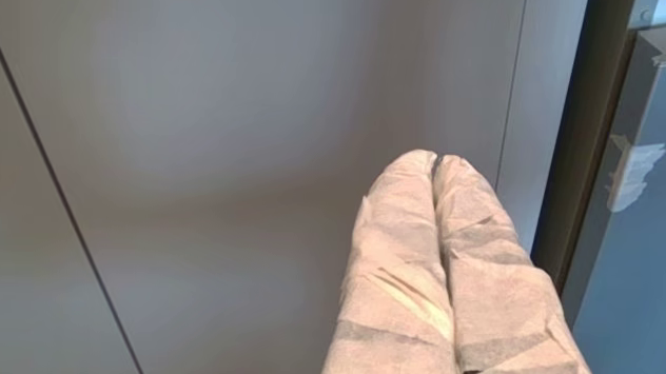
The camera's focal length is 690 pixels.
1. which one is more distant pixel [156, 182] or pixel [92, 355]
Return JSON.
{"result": "pixel [92, 355]"}
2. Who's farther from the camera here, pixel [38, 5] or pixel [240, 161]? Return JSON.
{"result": "pixel [240, 161]"}
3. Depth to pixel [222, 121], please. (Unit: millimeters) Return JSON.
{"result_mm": 669}
